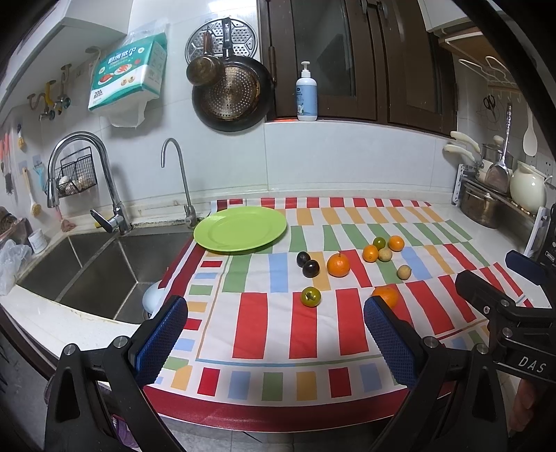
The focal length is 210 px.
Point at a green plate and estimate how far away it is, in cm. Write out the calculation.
Position in the image: (244, 228)
Edge pixels: (194, 235), (286, 222)
Apparent size = sqrt((286 - 194)**2 + (235 - 222)**2) = 93 px
Actual size ~ 21.7 cm
Distance = focal length * actual size / apparent size = 210 * 21.7 / 93 = 49.0 cm
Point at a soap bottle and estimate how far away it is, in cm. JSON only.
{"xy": [305, 87], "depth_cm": 48.6}
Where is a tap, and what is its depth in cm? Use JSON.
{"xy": [120, 220], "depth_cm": 55.6}
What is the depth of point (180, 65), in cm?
43.1
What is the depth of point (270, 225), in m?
0.507
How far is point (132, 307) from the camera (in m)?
0.556
